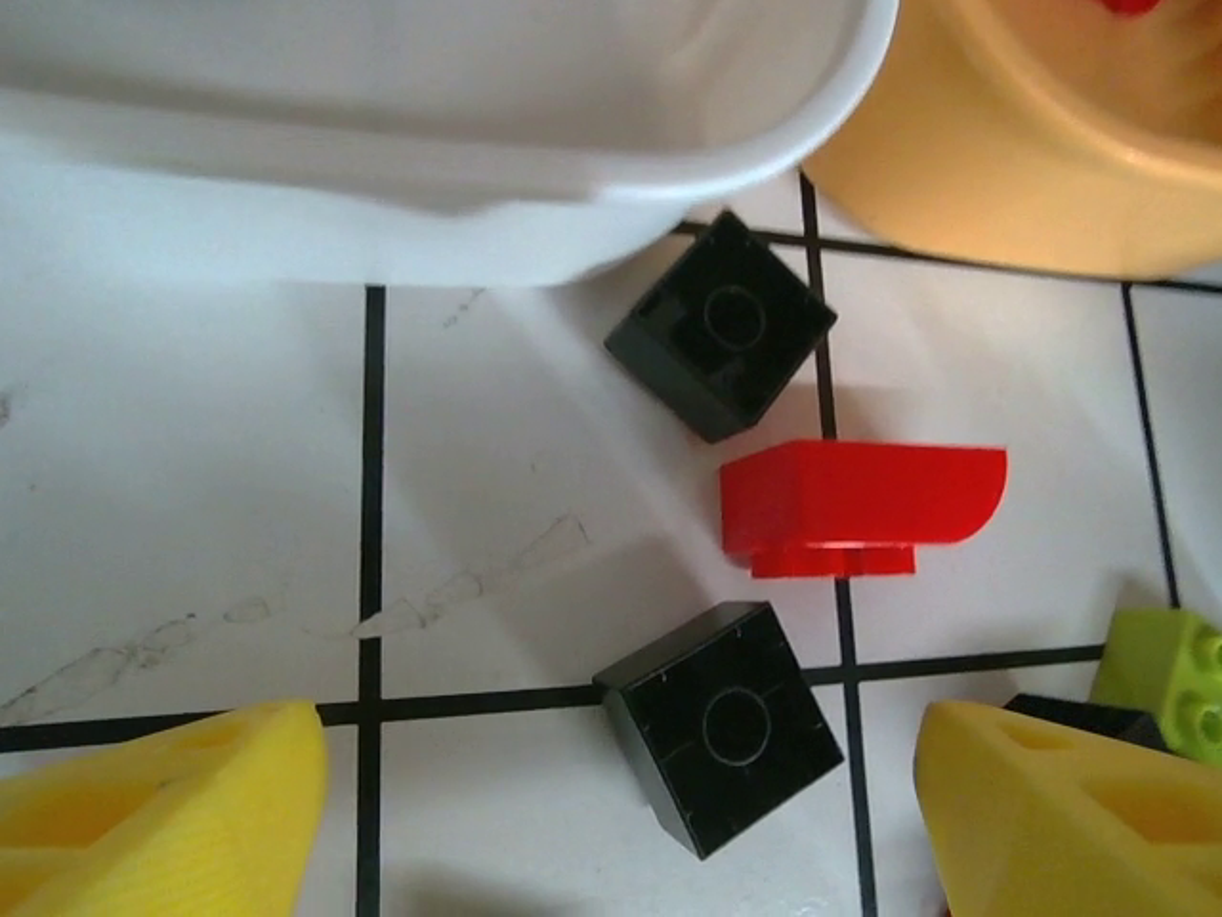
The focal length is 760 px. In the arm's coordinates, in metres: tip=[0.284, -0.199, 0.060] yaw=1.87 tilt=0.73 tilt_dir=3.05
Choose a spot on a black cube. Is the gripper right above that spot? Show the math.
Black cube: at (728, 325)
Where the gripper would land: (526, 696)
Gap right in the image ≈ 0.032 m
Gap up in the image ≈ 0.070 m
Image right, in the arm's axes = (cos(yaw), sin(yaw)) = (cos(1.87), sin(1.87)) = (-0.295, 0.956)
Image up, in the arm's axes = (-sin(yaw), cos(yaw)) = (-0.956, -0.295)
Move = gap right × image right + gap up × image up = 0.032 × (-0.295, 0.956) + 0.070 × (-0.956, -0.295) = (-0.076, 0.010) m
New position = tip + move = (0.284, -0.199) + (-0.076, 0.010) = (0.208, -0.189) m
Length of the move = √((-0.076)² + 0.010²) = 0.077 m
Lined up (within 0.02 m)? 0.077 ≥ 0.02, so no
